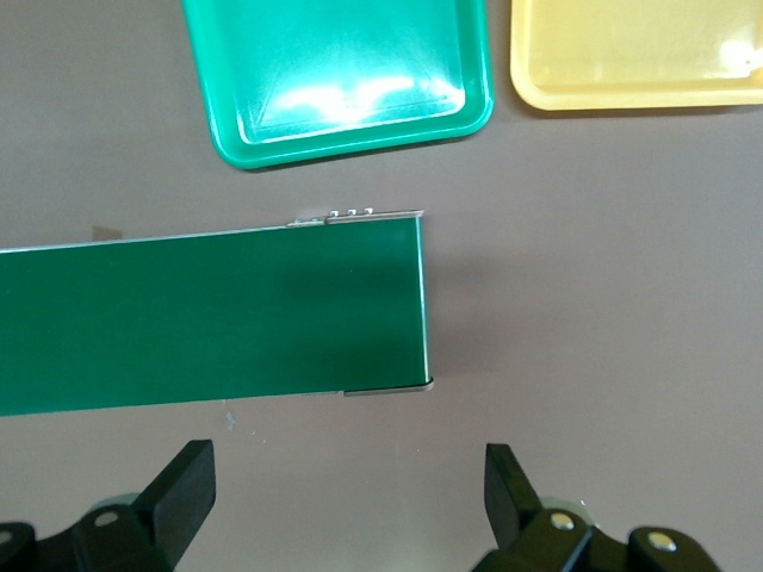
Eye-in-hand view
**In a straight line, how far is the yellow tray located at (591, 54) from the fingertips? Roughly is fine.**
roughly 17 in

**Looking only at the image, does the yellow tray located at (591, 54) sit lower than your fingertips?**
No.

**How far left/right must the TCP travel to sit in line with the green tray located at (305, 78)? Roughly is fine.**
I'd say 2 in to the left.

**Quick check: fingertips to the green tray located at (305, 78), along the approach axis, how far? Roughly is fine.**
Looks like 11 in.

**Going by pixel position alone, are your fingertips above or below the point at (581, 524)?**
The fingertips appear above the point at (581, 524) in the camera image.

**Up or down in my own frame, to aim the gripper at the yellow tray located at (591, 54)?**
Go up.

